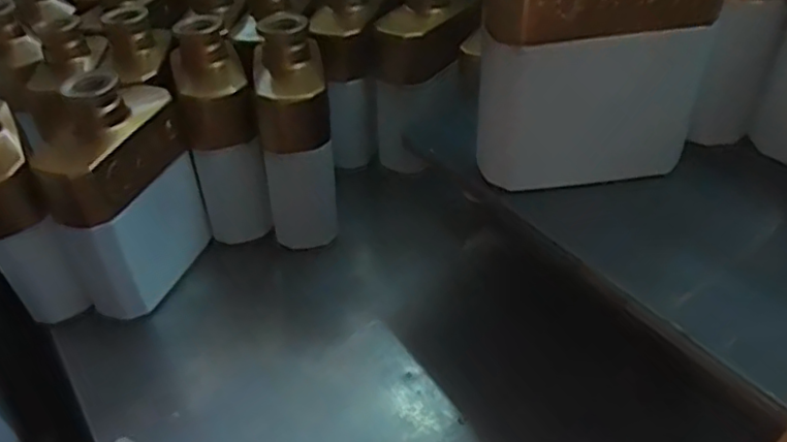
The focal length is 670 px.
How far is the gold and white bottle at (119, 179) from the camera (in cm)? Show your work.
Edge pixels: (77, 75), (151, 312)
Physical span: about 17.3 cm
Apparent span = sqrt((151 - 77)^2 + (312 - 75)^2) = 248 px
Distance from the camera = focal length * physical span / apparent span = 670 * 17.3 / 248 = 46.7 cm
